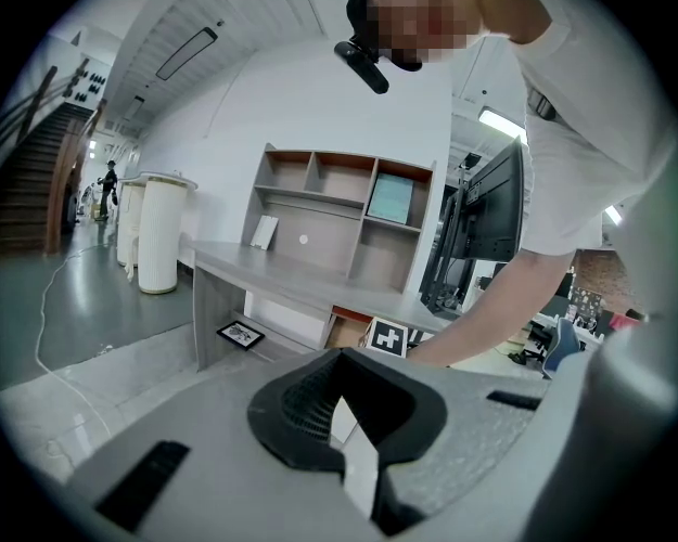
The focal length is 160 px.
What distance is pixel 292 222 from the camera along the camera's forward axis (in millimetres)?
881

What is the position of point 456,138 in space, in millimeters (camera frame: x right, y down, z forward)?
(1728, -1948, 1693)

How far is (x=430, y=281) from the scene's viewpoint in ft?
4.457

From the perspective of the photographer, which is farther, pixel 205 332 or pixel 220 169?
pixel 220 169

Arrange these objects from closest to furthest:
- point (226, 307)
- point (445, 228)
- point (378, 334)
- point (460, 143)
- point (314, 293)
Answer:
point (378, 334) → point (314, 293) → point (226, 307) → point (445, 228) → point (460, 143)

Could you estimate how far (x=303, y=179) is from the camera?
84.3 cm

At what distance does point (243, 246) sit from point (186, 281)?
822 millimetres

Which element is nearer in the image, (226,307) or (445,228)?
(226,307)

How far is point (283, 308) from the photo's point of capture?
953 millimetres

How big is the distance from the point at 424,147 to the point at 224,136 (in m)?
1.512

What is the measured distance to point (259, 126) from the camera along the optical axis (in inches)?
34.34

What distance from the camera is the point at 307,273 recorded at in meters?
0.605

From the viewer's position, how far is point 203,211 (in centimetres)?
106.0

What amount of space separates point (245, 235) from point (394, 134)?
998 millimetres

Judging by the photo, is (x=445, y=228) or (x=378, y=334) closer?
(x=378, y=334)

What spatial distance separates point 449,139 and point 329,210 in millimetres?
791

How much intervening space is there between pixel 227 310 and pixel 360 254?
815mm

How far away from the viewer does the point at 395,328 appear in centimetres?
26.7

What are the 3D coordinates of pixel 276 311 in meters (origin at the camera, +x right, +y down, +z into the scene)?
(-0.392, 0.255, 0.970)

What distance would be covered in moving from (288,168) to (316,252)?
1.771 ft

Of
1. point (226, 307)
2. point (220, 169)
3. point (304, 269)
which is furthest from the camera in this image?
point (220, 169)

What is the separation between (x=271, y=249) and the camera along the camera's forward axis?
92.8 centimetres

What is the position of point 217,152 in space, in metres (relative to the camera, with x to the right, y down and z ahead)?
(-1.001, -0.979, 0.980)
